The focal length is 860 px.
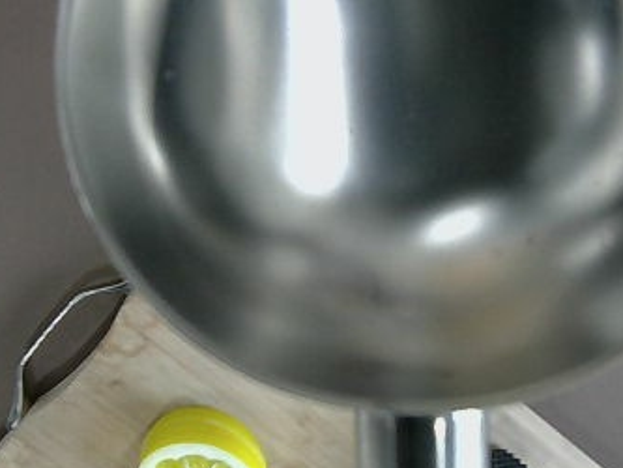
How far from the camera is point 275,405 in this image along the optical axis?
0.39m

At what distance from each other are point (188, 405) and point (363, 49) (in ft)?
0.98

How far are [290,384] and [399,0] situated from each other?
5.8 centimetres

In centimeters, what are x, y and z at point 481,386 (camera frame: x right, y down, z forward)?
(2.2, 2.0, 11.1)

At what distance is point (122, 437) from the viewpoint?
0.41m

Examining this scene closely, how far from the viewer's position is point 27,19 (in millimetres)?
355

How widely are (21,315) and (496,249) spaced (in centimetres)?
33.5

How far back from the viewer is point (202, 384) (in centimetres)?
39.3

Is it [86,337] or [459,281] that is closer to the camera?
[459,281]

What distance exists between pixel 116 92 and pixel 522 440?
1.023 ft

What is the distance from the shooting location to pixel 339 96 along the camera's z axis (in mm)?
124

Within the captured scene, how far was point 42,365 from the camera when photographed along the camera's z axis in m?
0.42

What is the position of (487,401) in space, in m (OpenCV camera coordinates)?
(0.021, 0.020, 0.103)

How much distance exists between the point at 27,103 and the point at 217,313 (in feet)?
0.93

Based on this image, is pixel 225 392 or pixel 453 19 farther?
pixel 225 392

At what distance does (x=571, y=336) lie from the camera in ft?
0.40

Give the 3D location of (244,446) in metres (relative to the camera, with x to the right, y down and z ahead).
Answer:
(-0.030, 0.095, 0.389)

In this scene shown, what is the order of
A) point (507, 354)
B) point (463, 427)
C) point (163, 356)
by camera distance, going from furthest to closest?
point (163, 356), point (507, 354), point (463, 427)

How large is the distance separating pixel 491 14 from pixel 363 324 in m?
0.05

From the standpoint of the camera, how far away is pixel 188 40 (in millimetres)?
125

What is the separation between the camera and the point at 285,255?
11.9cm

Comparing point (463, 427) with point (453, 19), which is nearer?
point (463, 427)

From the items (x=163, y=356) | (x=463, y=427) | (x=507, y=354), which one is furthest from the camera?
(x=163, y=356)
